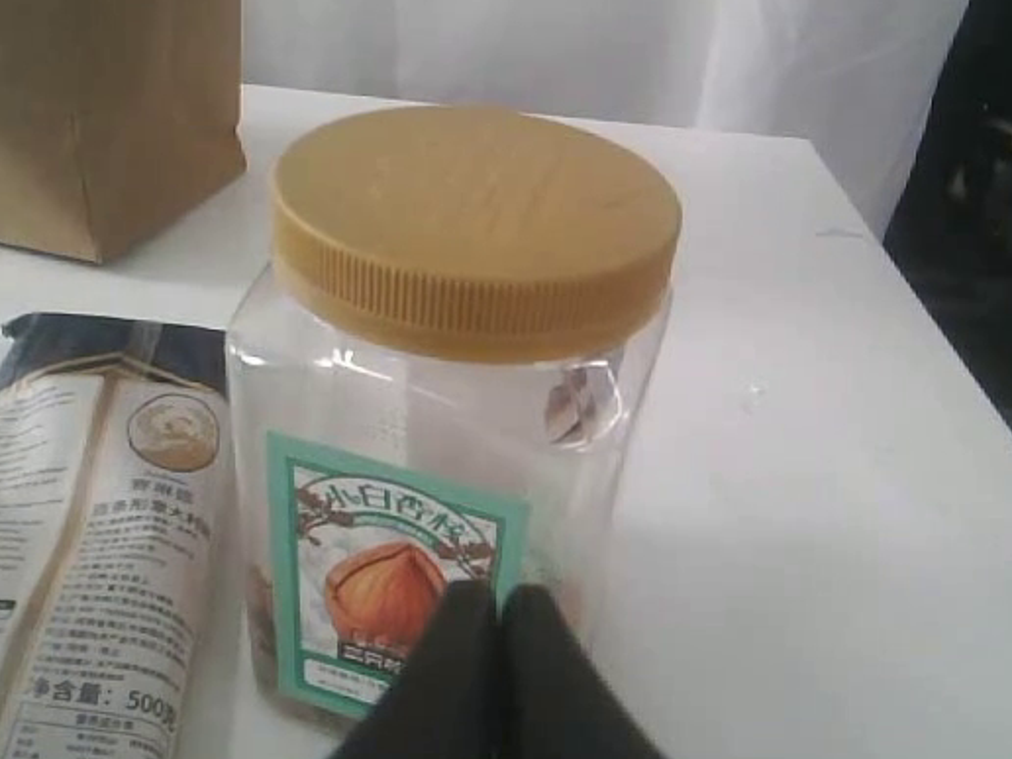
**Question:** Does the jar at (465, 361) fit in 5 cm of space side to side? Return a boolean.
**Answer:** false

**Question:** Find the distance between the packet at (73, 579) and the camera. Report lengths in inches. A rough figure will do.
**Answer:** Looks like 11 in.

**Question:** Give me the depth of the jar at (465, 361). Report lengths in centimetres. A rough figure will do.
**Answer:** The depth is 18 cm.

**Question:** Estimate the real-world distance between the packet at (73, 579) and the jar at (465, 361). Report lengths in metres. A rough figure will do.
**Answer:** Approximately 0.16 m.

